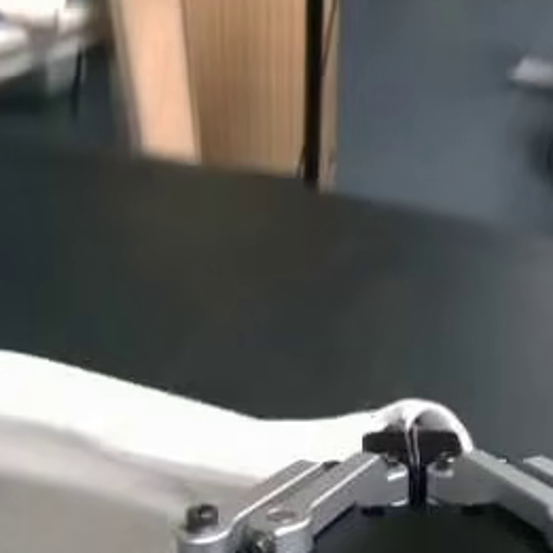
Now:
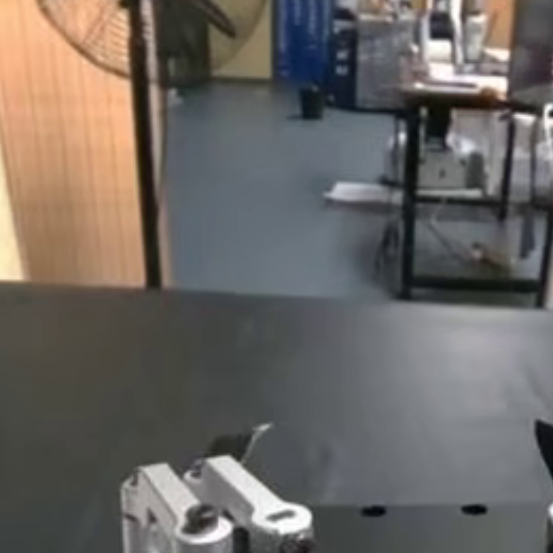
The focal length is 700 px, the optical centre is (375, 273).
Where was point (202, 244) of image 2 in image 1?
[374, 113]
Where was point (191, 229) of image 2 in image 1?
[366, 96]
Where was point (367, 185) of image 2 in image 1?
out of view
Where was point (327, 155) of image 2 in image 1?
[520, 29]
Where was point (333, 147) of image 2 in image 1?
[528, 20]
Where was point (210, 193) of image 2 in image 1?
[391, 60]
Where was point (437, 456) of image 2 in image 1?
[514, 436]
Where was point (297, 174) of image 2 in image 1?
[484, 47]
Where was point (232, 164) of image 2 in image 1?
[418, 30]
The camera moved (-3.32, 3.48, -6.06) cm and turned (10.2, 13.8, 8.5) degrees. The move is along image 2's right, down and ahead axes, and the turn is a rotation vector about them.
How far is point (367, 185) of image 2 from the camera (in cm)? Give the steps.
In image 1: out of view, so can't triangulate
Depth by eye ≈ 391.6 cm
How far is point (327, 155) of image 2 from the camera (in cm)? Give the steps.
In image 1: (520, 29)
Lens distortion: small
Without the rotation = (520, 29) rotated by (-10.2, -13.8, -8.5) degrees = (321, 159)
Disparity in x = 321 - 327 = -6 px, too small to triangulate
Depth by eye ≈ 456.8 cm
